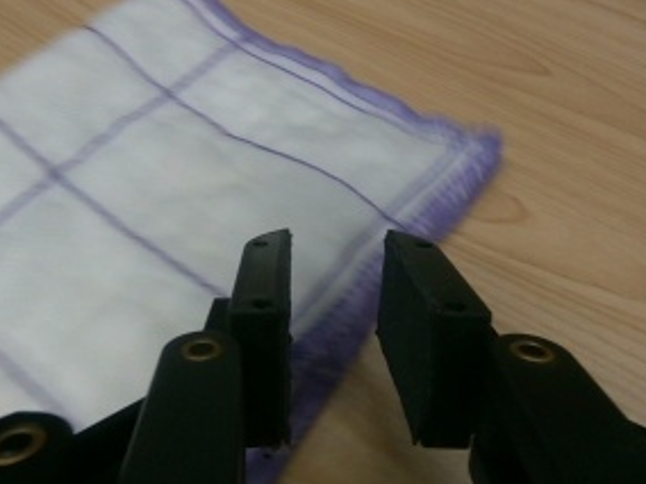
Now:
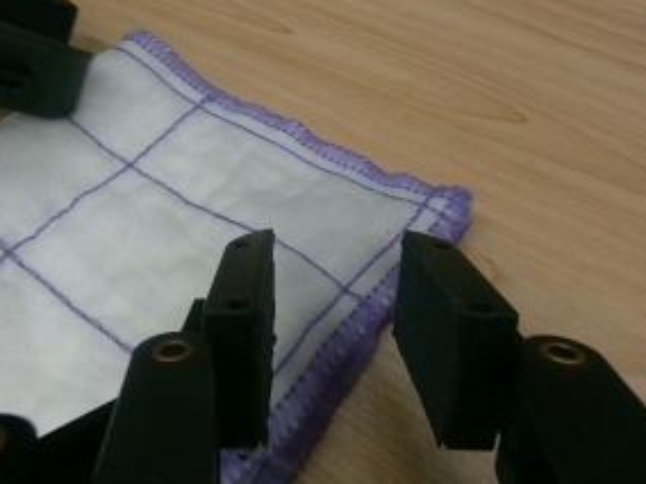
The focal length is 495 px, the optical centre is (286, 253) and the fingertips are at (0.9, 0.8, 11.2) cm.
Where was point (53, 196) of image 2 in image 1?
[95, 120]
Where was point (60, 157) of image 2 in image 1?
[102, 84]
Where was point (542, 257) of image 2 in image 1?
[564, 198]
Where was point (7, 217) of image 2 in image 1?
[52, 139]
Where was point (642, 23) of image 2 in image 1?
out of view
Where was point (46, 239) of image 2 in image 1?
[94, 163]
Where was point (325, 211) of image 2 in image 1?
[365, 147]
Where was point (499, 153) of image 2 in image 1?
[524, 102]
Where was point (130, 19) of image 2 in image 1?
out of view
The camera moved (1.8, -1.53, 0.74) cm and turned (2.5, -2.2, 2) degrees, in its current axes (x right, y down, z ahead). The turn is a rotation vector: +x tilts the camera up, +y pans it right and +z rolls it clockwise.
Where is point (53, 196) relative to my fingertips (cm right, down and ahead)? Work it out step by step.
Match in image 1: (95, 120)
Lens distortion: small
With the camera's turn undone = (95, 120) rotated by (-2.5, 2.2, -2) degrees = (114, 151)
Parallax in x = 114 - 53 = 61 px
Pixels from centre = 114 - 286 = -172 px
Depth = (focal length × move right - pixels from centre × move ahead) / parallax = (495 × 1.8 - (-172) × 0.74) / 61 = (891 - (-127.28)) / 61 = 1018.28 / 61 = 16.7 cm
Right of the camera = (x - centre x) × depth / focal length = (53 - 286) × 16.7 / 495 = -7.9 cm
Down from the camera = (y - centre y) × depth / focal length = (196 - 253) × 16.7 / 495 = -1.9 cm
From the fingertips = (right, down, depth) - fingertips = (-7.9, -1.9, 16.7) - (0.9, 0.8, 11.2) = (-8.8, -2.7, 5.5) cm
Between the fingers? no
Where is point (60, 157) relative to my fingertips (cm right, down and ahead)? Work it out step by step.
Match in image 1: (102, 84)
Lens distortion: small
With the camera's turn undone = (102, 84) rotated by (-2.5, 2.2, -2) degrees = (120, 116)
Parallax in x = 120 - 60 = 60 px
Pixels from centre = 120 - 286 = -166 px
Depth = (focal length × move right - pixels from centre × move ahead) / parallax = (495 × 1.8 - (-166) × 0.74) / 60 = (891 - (-122.84)) / 60 = 1013.84 / 60 = 16.9 cm
Right of the camera = (x - centre x) × depth / focal length = (60 - 286) × 16.9 / 495 = -7.7 cm
Down from the camera = (y - centre y) × depth / focal length = (157 - 253) × 16.9 / 495 = -3.3 cm
From the fingertips = (right, down, depth) - fingertips = (-7.7, -3.3, 16.9) - (0.9, 0.8, 11.2) = (-8.6, -4.1, 5.7) cm
Between the fingers? no
